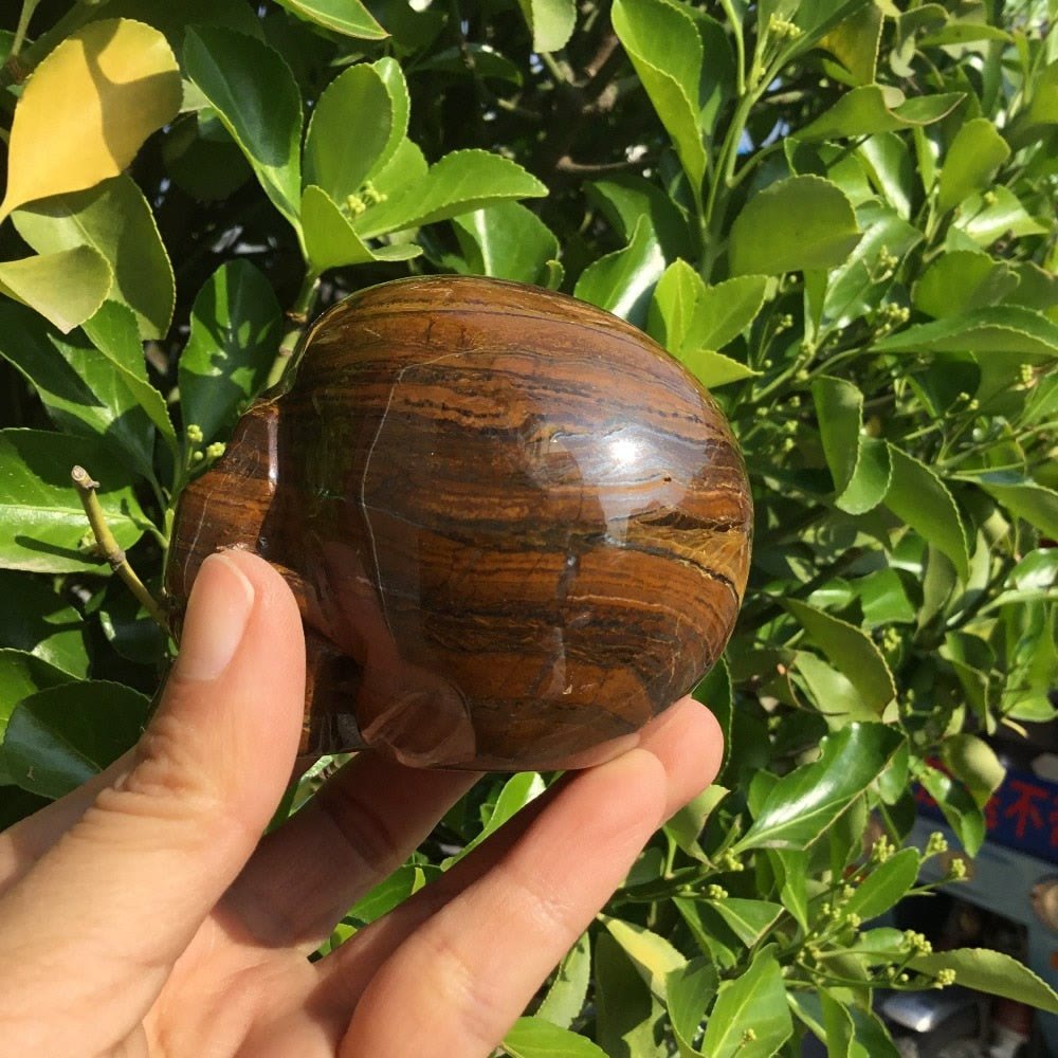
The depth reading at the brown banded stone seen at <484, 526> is 0.240 metres.
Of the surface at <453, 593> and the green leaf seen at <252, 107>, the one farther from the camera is the green leaf seen at <252, 107>.
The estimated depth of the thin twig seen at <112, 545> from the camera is 0.253 metres.
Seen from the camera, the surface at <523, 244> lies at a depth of 0.315 metres.
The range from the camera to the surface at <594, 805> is 0.284 metres.
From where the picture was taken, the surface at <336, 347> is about 0.258 metres away.
